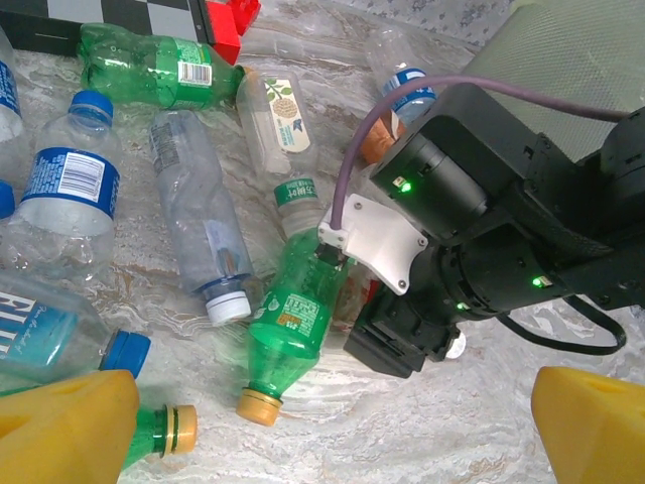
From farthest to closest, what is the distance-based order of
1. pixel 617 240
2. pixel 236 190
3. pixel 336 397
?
1. pixel 236 190
2. pixel 336 397
3. pixel 617 240

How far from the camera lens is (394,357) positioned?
297 mm

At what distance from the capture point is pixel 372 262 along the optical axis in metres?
0.269

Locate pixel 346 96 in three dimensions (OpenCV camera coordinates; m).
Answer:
(0.024, -0.190, 0.514)

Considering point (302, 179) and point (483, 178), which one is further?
point (302, 179)

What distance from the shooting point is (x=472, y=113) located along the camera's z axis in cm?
18.0

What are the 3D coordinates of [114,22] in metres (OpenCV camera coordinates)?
(-0.190, -0.196, 0.349)

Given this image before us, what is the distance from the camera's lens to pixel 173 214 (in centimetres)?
30.9

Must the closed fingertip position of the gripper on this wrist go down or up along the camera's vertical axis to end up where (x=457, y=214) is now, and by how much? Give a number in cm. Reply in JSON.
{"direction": "up", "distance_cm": 4.9}

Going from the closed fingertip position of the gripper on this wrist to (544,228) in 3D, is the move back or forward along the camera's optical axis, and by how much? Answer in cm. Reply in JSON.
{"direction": "forward", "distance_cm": 8.6}

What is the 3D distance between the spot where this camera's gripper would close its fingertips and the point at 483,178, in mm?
135

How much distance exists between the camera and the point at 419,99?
487 millimetres

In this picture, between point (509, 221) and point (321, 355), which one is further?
point (321, 355)

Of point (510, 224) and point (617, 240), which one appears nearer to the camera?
point (617, 240)

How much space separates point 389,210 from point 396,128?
175 mm

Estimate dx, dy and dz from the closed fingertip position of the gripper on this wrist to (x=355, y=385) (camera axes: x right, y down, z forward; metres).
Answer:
(0.024, 0.097, 0.271)

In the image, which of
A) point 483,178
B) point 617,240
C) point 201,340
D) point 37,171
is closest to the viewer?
point 617,240

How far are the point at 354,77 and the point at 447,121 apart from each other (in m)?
0.400

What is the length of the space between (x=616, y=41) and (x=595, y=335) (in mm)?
401

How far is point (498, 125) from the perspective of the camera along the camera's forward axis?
0.606 feet

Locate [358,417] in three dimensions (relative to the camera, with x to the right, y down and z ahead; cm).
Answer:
(2.8, 15.7, 35.4)

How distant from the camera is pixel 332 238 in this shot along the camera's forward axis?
269 millimetres

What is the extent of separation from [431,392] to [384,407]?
6.0 cm

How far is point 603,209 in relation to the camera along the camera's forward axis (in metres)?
0.168

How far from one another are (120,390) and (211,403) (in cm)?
23.9

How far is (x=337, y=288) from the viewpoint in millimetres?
339

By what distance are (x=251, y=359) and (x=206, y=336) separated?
49 millimetres
